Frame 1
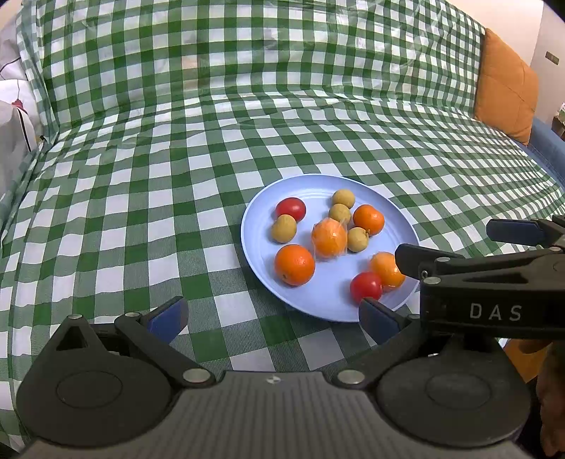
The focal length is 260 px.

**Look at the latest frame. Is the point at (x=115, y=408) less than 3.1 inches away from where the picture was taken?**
Yes.

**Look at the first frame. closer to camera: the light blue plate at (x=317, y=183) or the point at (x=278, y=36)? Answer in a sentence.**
Of the light blue plate at (x=317, y=183) and the point at (x=278, y=36), the camera is closer to the light blue plate at (x=317, y=183).

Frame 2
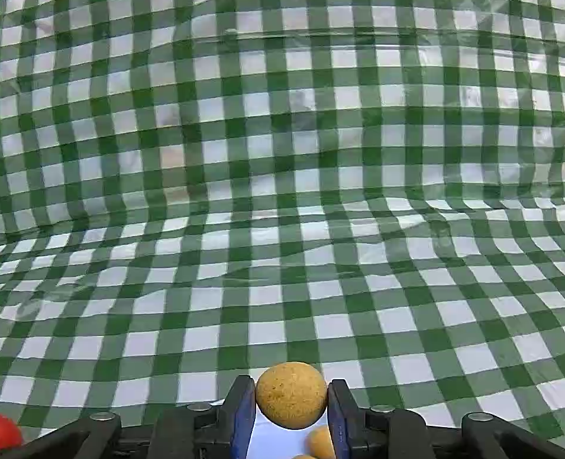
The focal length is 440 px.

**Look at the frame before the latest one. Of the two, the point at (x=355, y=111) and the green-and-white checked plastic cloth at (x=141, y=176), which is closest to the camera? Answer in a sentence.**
Of the two, the point at (x=355, y=111) and the green-and-white checked plastic cloth at (x=141, y=176), the one nearest the camera is the green-and-white checked plastic cloth at (x=141, y=176).

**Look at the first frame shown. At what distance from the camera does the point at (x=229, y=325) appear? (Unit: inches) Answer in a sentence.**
The camera sees the point at (x=229, y=325) at a depth of 8.5 inches.

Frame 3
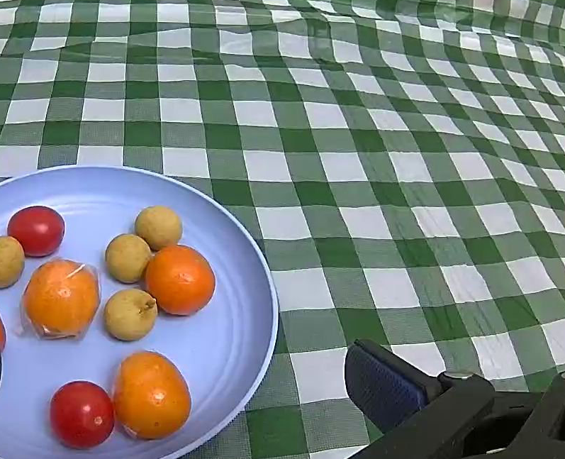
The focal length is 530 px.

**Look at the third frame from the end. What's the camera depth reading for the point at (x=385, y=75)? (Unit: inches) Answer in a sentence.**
The image puts the point at (x=385, y=75) at a depth of 23.5 inches.

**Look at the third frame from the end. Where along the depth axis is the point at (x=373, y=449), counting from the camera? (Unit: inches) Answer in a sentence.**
The point at (x=373, y=449) appears at a camera distance of 1.4 inches.

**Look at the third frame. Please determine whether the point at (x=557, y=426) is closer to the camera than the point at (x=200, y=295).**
Yes.

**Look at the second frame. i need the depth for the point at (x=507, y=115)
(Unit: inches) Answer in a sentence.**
The point at (x=507, y=115) lies at roughly 23.0 inches from the camera.

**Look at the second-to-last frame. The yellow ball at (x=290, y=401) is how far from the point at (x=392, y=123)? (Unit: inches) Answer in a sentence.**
The vector from the point at (x=392, y=123) to the yellow ball at (x=290, y=401) has a length of 20.8 inches.

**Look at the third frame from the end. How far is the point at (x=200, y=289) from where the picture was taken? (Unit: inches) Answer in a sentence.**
The point at (x=200, y=289) appears at a camera distance of 9.3 inches.

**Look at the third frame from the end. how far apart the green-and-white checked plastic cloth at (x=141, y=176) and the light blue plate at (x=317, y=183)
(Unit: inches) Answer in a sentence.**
A straight line from the green-and-white checked plastic cloth at (x=141, y=176) to the light blue plate at (x=317, y=183) would be 9.8 inches long.

